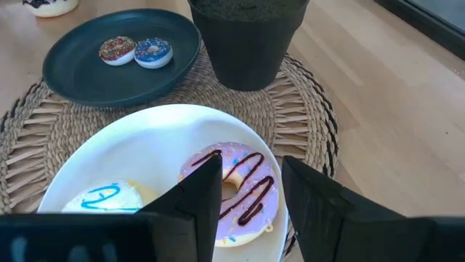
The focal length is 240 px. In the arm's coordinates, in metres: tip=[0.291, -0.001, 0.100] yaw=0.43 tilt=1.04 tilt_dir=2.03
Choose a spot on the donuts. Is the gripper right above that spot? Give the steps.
Donuts: pixel (232, 189)
Spot straight below the gripper: (253, 222)
Gap right in the image ≈ -0.015 m
Gap up in the image ≈ 0.027 m
Image right, in the arm's axes = (cos(yaw), sin(yaw)) = (cos(0.43), sin(0.43)) = (0.909, 0.417)
Image up, in the arm's axes = (-sin(yaw), cos(yaw)) = (-0.417, 0.909)
Move = gap right × image right + gap up × image up = -0.015 × (0.909, 0.417) + 0.027 × (-0.417, 0.909) = (-0.025, 0.018) m
Goal = tip + move = (0.291, -0.001) + (-0.025, 0.018) = (0.266, 0.017) m
Length of the move = √((-0.025)² + 0.018²) = 0.031 m
Lined up (within 0.02 m)? 0.031 ≥ 0.02, so no
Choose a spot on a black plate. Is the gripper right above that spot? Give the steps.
Black plate: pixel (73, 69)
Spot straight below the gripper: (253, 222)
Gap right in the image ≈ -0.220 m
Gap up in the image ≈ 0.195 m
Image right, in the arm's axes = (cos(yaw), sin(yaw)) = (cos(0.43), sin(0.43)) = (0.909, 0.417)
Image up, in the arm's axes = (-sin(yaw), cos(yaw)) = (-0.417, 0.909)
Move = gap right × image right + gap up × image up = -0.220 × (0.909, 0.417) + 0.195 × (-0.417, 0.909) = (-0.281, 0.086) m
Goal = tip + move = (0.291, -0.001) + (-0.281, 0.086) = (0.010, 0.085) m
Length of the move = √((-0.281)² + 0.086²) = 0.294 m
Lined up (within 0.02 m)? 0.294 ≥ 0.02, so no
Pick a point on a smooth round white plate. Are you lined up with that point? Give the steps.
Smooth round white plate: pixel (145, 142)
Spot straight below the gripper: (253, 222)
Gap right in the image ≈ -0.105 m
Gap up in the image ≈ 0.088 m
Image right, in the arm's axes = (cos(yaw), sin(yaw)) = (cos(0.43), sin(0.43)) = (0.909, 0.417)
Image up, in the arm's axes = (-sin(yaw), cos(yaw)) = (-0.417, 0.909)
Move = gap right × image right + gap up × image up = -0.105 × (0.909, 0.417) + 0.088 × (-0.417, 0.909) = (-0.132, 0.036) m
Goal = tip + move = (0.291, -0.001) + (-0.132, 0.036) = (0.159, 0.035) m
Length of the move = √((-0.132)² + 0.036²) = 0.137 m
Lined up (within 0.02 m)? 0.137 ≥ 0.02, so no
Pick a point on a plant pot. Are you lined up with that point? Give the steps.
Plant pot: pixel (247, 44)
Spot straight below the gripper: (253, 222)
Gap right in the image ≈ 0.002 m
Gap up in the image ≈ 0.150 m
Image right, in the arm's axes = (cos(yaw), sin(yaw)) = (cos(0.43), sin(0.43)) = (0.909, 0.417)
Image up, in the arm's axes = (-sin(yaw), cos(yaw)) = (-0.417, 0.909)
Move = gap right × image right + gap up × image up = 0.002 × (0.909, 0.417) + 0.150 × (-0.417, 0.909) = (-0.061, 0.137) m
Goal = tip + move = (0.291, -0.001) + (-0.061, 0.137) = (0.230, 0.136) m
Length of the move = √((-0.061)² + 0.137²) = 0.150 m
Lined up (within 0.02 m)? 0.150 ≥ 0.02, so no
